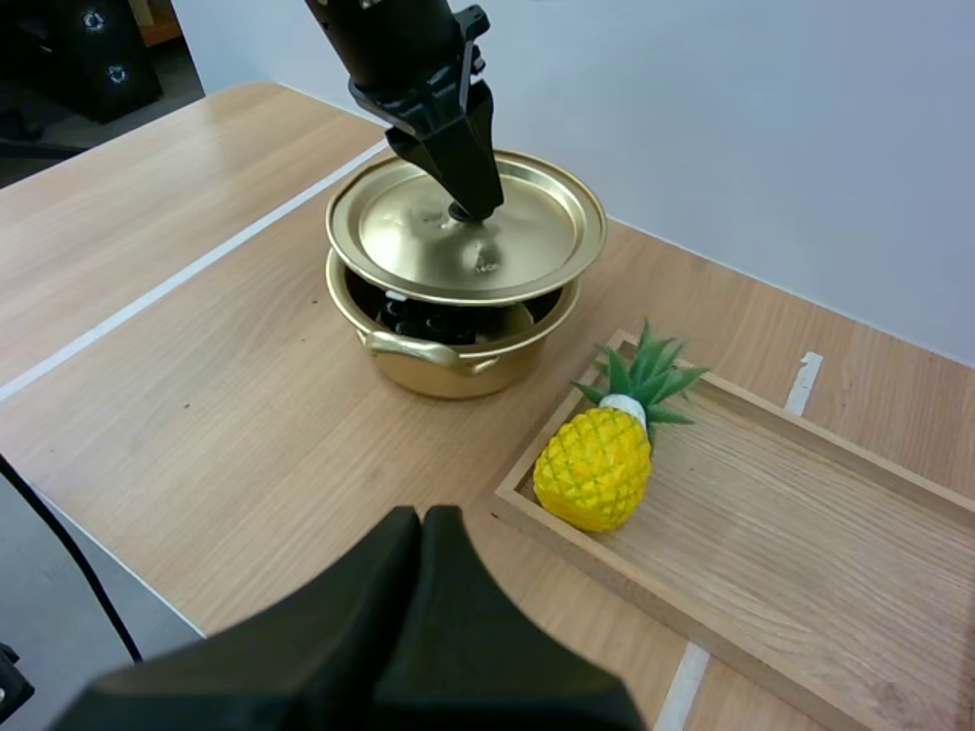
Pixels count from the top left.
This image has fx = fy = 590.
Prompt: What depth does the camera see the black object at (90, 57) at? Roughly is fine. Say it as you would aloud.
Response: one thousand six hundred eighteen millimetres

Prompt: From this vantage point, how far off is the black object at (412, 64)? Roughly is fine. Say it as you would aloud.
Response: two hundred sixty-three millimetres

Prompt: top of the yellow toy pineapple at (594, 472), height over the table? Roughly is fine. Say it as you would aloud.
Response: sixty-nine millimetres

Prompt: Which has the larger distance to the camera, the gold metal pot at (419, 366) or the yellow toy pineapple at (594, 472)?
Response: the gold metal pot

